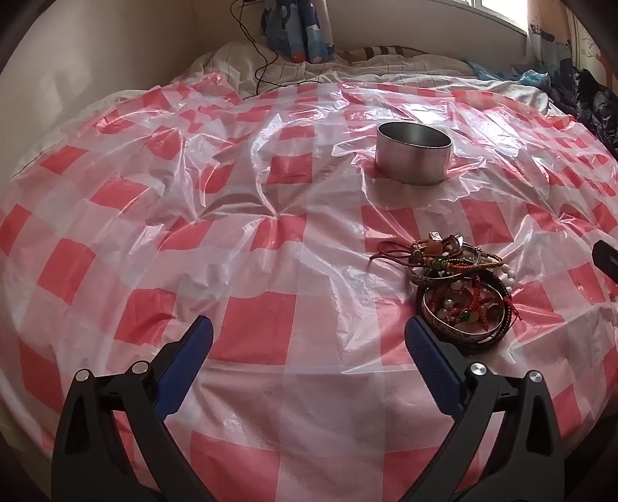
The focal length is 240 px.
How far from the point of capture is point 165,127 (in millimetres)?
281

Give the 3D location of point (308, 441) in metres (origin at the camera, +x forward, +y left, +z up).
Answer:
(0.100, -0.001, -0.104)

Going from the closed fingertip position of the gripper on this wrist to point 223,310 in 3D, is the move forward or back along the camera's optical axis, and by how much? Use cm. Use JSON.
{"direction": "forward", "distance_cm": 4.1}

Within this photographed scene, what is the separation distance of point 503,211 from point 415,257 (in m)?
0.150

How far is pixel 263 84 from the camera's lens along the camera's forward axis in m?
0.648

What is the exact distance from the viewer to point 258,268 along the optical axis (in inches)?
7.82

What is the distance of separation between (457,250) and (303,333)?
14.6 cm

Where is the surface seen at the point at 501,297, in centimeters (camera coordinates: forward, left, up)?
(13.2, -14.6, -3.4)

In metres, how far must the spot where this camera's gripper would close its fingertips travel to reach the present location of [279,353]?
0.034

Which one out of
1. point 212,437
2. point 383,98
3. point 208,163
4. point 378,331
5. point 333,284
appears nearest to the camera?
point 212,437

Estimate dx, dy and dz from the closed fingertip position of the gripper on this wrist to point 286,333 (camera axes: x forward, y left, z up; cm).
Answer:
(1.8, 1.3, -1.8)

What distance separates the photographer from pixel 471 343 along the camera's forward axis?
0.121m

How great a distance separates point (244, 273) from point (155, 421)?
15.9 cm

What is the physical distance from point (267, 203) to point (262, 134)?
6.45 inches

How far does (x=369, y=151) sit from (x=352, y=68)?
66.4 centimetres

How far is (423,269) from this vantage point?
17.4 centimetres

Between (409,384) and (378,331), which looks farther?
(378,331)

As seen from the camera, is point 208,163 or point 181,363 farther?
point 208,163

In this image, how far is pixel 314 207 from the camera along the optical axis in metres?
0.251

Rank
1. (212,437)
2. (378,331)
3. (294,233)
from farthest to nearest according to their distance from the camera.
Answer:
(294,233) → (378,331) → (212,437)

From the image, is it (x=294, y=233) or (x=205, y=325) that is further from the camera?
(x=294, y=233)

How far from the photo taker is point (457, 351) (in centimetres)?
7.5

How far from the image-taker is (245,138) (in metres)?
0.368

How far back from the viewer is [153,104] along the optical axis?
11.82 inches

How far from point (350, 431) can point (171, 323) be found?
0.513 feet

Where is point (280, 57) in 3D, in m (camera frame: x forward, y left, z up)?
(0.676, 0.099, 0.733)

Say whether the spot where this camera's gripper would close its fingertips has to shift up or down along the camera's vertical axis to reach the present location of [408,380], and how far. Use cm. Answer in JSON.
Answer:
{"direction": "down", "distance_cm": 3.9}
